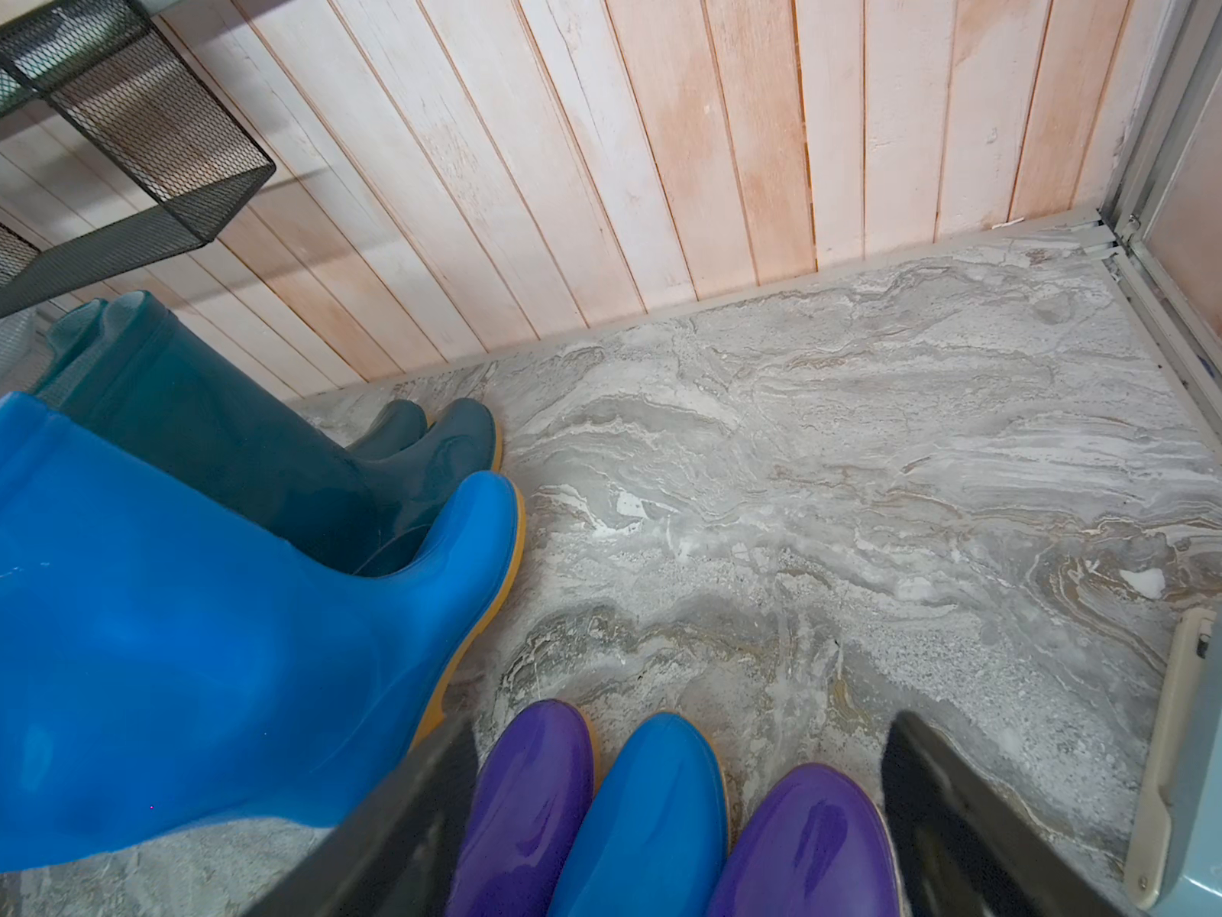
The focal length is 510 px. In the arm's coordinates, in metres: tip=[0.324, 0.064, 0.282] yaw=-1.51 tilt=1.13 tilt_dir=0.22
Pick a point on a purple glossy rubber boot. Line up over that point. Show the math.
Purple glossy rubber boot: at (812, 861)
Going straight down, the gripper lands at: (822, 820)
Gap right in the picture: about -0.007 m
Gap up in the picture: about -0.017 m
Picture right, in the arm's axes = (cos(yaw), sin(yaw)) = (cos(-1.51), sin(-1.51)) = (0.061, -0.998)
Picture up, in the arm's axes = (-sin(yaw), cos(yaw)) = (0.998, 0.061)
Move = gap right * picture right + gap up * picture up = -0.007 * (0.061, -0.998) + (-0.017) * (0.998, 0.061) = (-0.017, 0.006) m
Target = tip + move = (0.324, 0.064) + (-0.017, 0.006) = (0.307, 0.070) m
Distance to move = sqrt((-0.017)^2 + 0.006^2) = 0.018 m
Lined up to begin with (within 0.02 m)? 0.018 < 0.02, so yes
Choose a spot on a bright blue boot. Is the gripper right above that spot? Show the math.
Bright blue boot: at (205, 679)
Going straight down, the gripper lands at: (822, 820)
Gap right in the picture: about -0.258 m
Gap up in the picture: about 0.044 m
Picture right, in the arm's axes = (cos(yaw), sin(yaw)) = (cos(-1.51), sin(-1.51)) = (0.061, -0.998)
Picture up, in the arm's axes = (-sin(yaw), cos(yaw)) = (0.998, 0.061)
Move = gap right * picture right + gap up * picture up = -0.258 * (0.061, -0.998) + 0.044 * (0.998, 0.061) = (0.028, 0.260) m
Target = tip + move = (0.324, 0.064) + (0.028, 0.260) = (0.352, 0.324) m
Distance to move = sqrt(0.028^2 + 0.260^2) = 0.262 m
Lined up (within 0.02 m)? 0.262 >= 0.02, so no
